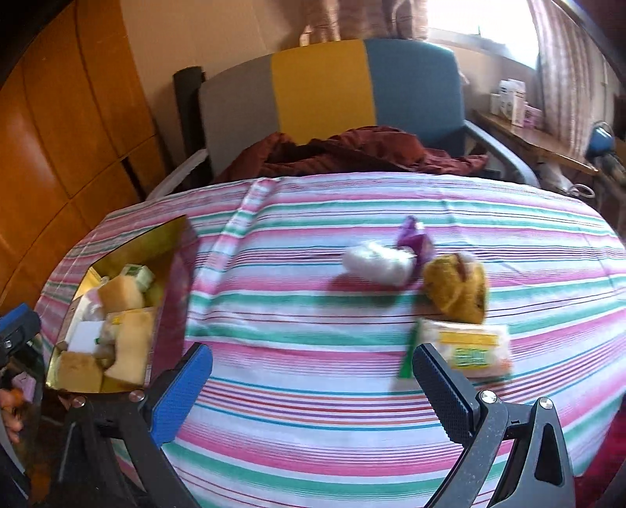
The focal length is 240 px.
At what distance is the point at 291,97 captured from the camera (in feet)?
2.46

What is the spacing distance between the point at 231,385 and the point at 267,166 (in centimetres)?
53.7

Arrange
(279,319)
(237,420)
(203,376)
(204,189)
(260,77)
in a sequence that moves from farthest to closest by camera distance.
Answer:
(260,77) → (204,189) → (279,319) → (237,420) → (203,376)

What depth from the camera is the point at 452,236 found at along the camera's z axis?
28.3cm

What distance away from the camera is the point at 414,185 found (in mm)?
377

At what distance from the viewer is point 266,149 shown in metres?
0.57

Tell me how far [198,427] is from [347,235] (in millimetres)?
282

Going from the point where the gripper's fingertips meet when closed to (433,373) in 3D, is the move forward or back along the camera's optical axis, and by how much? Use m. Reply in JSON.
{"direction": "back", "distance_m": 0.045}

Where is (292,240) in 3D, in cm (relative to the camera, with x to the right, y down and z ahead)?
(-2.5, -4.5, 32.1)

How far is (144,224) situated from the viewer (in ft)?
1.61

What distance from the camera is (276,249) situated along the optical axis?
0.32 metres

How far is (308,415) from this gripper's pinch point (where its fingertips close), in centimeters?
8.8

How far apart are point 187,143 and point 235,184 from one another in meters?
0.83

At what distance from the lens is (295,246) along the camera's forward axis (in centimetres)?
31.2

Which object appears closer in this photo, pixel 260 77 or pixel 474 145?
pixel 260 77

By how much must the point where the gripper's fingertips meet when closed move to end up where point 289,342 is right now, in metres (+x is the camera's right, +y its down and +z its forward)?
(-0.022, 0.028, 0.091)

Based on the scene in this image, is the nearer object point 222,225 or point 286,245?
point 286,245

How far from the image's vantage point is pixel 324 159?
51.4cm

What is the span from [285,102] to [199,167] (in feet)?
1.64

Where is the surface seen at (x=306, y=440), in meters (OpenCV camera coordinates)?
(-0.004, 0.130, 0.155)

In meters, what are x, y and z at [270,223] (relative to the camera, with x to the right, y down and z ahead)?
(-0.061, -0.075, 0.355)

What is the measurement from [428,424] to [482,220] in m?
0.30

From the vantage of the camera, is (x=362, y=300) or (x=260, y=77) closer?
(x=362, y=300)

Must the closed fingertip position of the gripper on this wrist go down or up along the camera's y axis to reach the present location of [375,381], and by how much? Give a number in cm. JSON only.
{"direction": "down", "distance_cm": 5.3}

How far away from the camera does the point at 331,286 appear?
259 mm

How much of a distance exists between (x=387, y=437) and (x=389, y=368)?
0.200ft

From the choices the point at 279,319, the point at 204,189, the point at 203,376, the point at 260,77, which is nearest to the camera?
the point at 203,376
